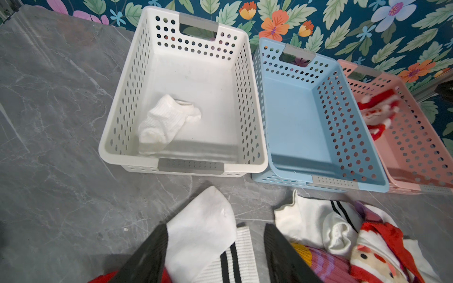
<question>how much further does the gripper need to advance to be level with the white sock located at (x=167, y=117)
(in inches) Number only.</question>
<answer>7.7</answer>
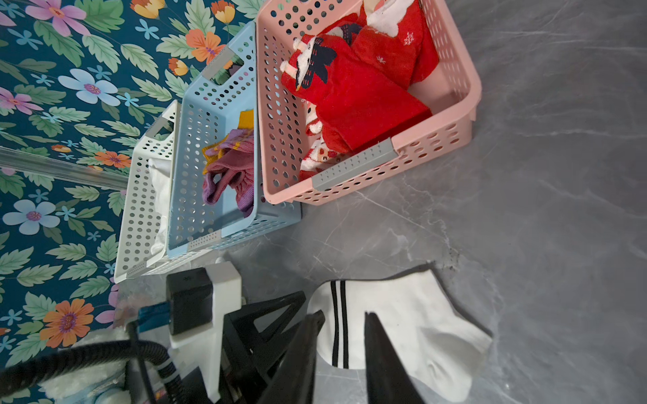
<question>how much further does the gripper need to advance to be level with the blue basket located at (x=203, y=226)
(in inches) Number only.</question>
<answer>10.4</answer>
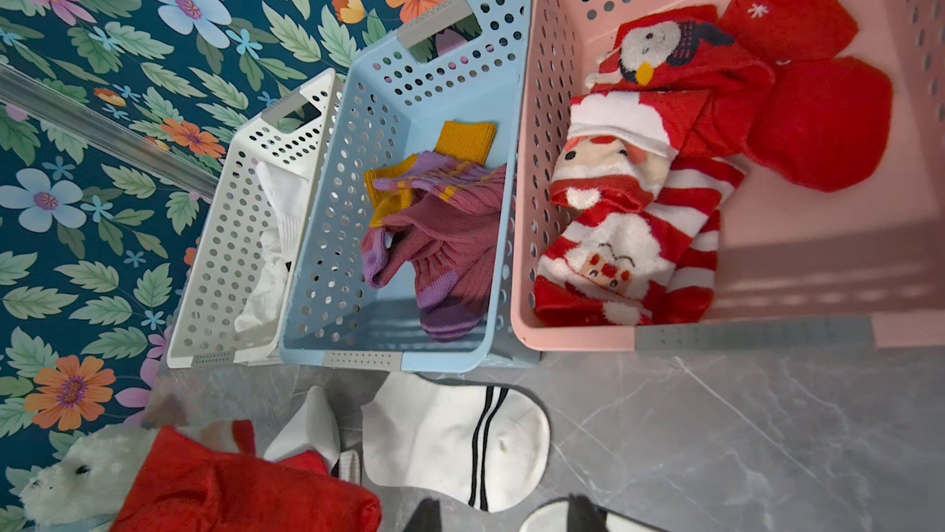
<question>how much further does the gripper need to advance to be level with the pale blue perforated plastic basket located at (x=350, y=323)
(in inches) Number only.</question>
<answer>9.9</answer>
